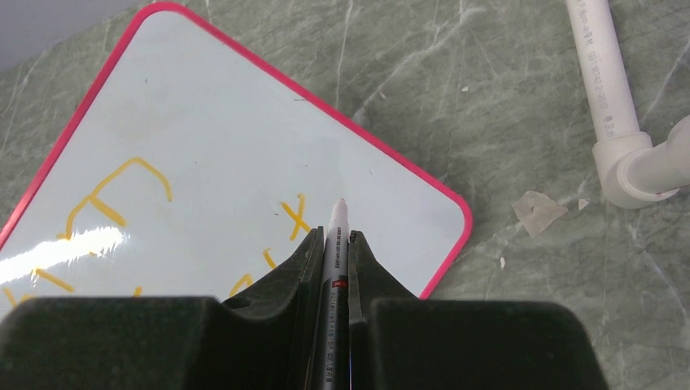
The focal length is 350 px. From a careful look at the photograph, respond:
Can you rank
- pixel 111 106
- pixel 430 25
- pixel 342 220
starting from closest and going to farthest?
1. pixel 342 220
2. pixel 111 106
3. pixel 430 25

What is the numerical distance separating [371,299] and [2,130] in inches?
32.40

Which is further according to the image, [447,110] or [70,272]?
[447,110]

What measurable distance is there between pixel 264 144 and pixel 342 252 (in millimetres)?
150

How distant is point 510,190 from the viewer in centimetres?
28.7

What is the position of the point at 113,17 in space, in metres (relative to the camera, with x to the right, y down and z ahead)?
(-0.368, -0.273, 0.540)

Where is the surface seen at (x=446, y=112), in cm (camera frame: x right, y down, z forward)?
(8.6, -7.3, 31.8)

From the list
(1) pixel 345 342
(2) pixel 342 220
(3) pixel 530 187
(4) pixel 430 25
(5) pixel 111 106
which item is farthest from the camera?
(4) pixel 430 25

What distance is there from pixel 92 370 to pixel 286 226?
224 mm

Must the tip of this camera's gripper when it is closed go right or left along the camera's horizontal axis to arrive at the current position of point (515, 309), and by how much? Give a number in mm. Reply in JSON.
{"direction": "right", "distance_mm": 21}

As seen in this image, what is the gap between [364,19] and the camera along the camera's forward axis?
0.368 meters

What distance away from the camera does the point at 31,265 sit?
0.244 meters

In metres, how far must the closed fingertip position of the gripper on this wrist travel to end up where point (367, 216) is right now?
0.103

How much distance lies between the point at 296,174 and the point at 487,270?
0.170 m

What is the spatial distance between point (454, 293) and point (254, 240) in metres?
0.166

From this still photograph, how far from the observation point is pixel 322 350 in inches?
3.19

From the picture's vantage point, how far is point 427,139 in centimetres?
32.1

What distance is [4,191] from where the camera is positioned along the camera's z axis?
57.4cm

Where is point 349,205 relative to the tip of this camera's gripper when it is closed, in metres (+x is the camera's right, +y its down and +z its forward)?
(0.004, -0.010, 0.101)

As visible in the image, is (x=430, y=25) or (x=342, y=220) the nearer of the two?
(x=342, y=220)

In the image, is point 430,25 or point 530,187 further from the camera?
point 430,25

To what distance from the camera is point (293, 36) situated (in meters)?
0.400

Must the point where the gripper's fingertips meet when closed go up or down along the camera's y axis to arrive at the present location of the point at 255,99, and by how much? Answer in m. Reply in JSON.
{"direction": "up", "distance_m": 0.082}

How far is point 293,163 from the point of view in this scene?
24.5cm

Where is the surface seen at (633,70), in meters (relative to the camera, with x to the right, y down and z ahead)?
(0.217, -0.095, 0.268)

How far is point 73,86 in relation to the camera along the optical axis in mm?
550

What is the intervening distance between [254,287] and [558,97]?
0.295 meters
